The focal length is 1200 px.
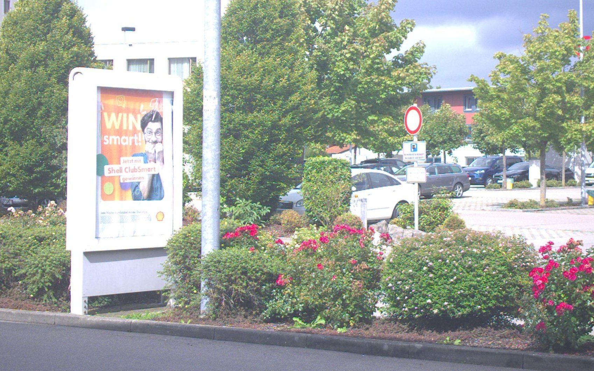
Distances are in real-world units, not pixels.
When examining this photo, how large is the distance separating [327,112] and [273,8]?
269 centimetres

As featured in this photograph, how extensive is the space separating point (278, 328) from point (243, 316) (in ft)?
1.24

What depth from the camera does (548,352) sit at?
380 inches

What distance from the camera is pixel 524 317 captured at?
10.4 m

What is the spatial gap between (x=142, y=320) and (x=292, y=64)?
15.3 meters

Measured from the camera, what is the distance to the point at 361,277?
1088 centimetres

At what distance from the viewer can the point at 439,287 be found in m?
10.2

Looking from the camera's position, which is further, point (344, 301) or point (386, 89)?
point (386, 89)

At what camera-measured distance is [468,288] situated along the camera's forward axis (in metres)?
10.1

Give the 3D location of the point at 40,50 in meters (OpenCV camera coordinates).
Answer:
(-6.98, -3.64, 32.57)

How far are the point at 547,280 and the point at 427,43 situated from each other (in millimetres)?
23637

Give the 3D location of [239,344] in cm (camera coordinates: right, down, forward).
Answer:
(-51, 142, 1075)

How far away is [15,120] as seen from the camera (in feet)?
106

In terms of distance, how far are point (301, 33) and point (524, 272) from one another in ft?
58.2

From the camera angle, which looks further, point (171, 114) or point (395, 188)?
point (395, 188)

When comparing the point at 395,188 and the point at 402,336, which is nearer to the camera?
the point at 402,336

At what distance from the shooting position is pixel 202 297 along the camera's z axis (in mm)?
12969

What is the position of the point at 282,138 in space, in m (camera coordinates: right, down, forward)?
(-0.33, -1.03, 26.56)

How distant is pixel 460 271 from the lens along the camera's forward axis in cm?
1016

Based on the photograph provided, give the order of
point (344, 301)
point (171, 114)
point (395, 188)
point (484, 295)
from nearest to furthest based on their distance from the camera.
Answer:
point (484, 295)
point (344, 301)
point (171, 114)
point (395, 188)

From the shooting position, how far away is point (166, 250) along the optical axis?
13834 millimetres

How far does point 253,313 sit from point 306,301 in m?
0.61

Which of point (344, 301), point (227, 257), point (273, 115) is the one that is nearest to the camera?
point (344, 301)
